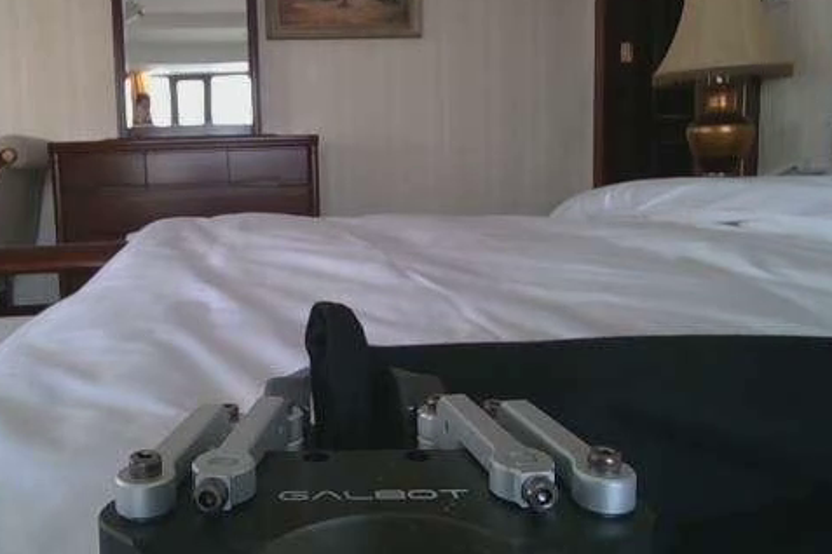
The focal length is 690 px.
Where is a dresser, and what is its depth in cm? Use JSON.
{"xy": [115, 185], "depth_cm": 299.3}
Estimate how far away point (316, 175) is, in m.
3.104
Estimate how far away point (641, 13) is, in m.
3.540
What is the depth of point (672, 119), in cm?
357.3
